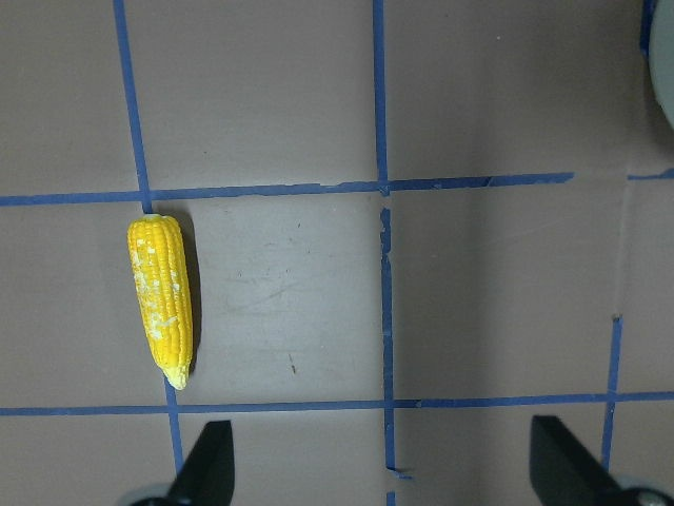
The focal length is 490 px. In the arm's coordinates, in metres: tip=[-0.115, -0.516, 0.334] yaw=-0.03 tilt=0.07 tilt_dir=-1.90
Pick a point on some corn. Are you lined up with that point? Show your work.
Corn: pixel (155, 239)
Spot straight below the gripper: (361, 250)
Error right in the image ≈ -0.189 m
Error up in the image ≈ 0.022 m
Image right, in the arm's axes = (cos(yaw), sin(yaw)) = (cos(-0.03), sin(-0.03)) = (1.000, -0.030)
Image up, in the arm's axes = (-sin(yaw), cos(yaw)) = (0.030, 1.000)
Move = error right · image right + error up · image up = -0.189 · (1.000, -0.030) + 0.022 · (0.030, 1.000) = (-0.188, 0.028) m
New position = tip + move = (-0.115, -0.516) + (-0.188, 0.028) = (-0.303, -0.488) m
Distance to move = √((-0.188)² + 0.028²) = 0.190 m
Lined up (within 0.02 m)? 0.190 ≥ 0.02, so no
